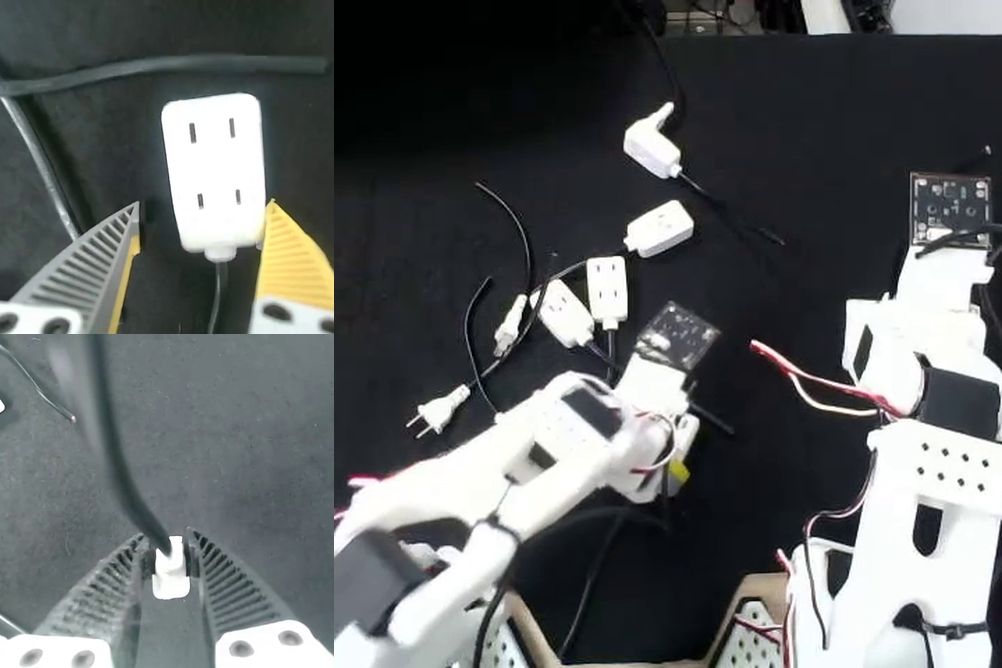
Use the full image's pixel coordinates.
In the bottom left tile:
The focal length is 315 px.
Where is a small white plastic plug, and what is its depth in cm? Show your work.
Position in the image: (171, 579)
Edges: (154, 567), (185, 567)
Apparent size = 185 - 154 = 31 px
Real size ≈ 1.2 cm
Distance = focal length · real size / apparent size = 315 · 1.2 / 31 = 12.2 cm
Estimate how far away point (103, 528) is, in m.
0.228
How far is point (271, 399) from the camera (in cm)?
25.9
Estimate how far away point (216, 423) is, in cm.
25.1
